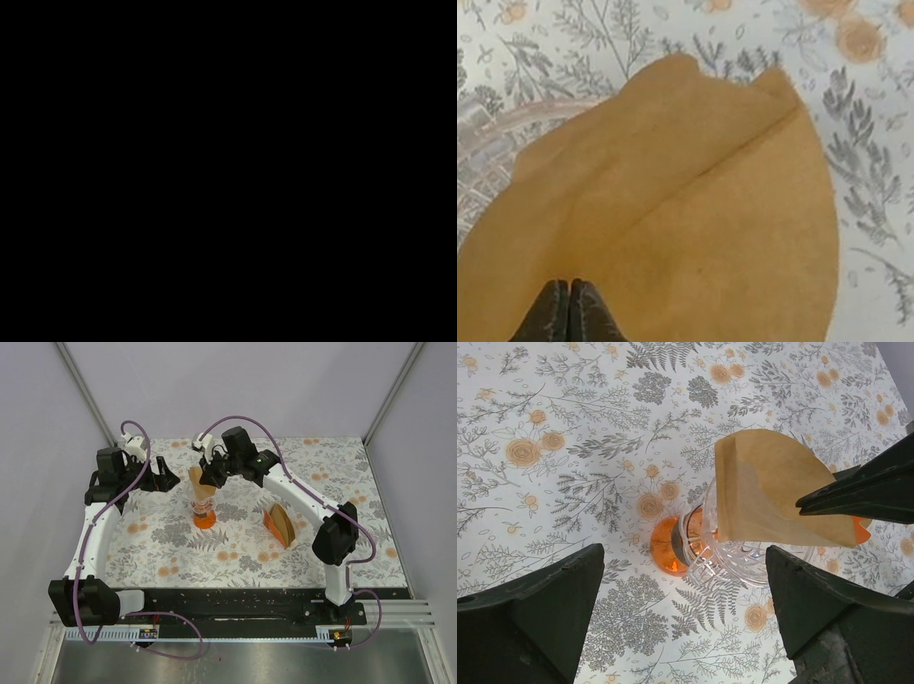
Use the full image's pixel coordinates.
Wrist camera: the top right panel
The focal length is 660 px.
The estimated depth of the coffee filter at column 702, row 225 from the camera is 0.155 meters.
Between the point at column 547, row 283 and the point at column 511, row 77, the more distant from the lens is the point at column 511, row 77.
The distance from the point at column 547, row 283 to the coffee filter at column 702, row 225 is 0.040 meters.
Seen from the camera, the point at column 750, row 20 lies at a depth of 0.432 meters.
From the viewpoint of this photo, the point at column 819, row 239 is 0.158 meters away.
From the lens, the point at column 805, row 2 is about 0.438 meters away.
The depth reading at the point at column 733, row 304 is 0.151 meters.
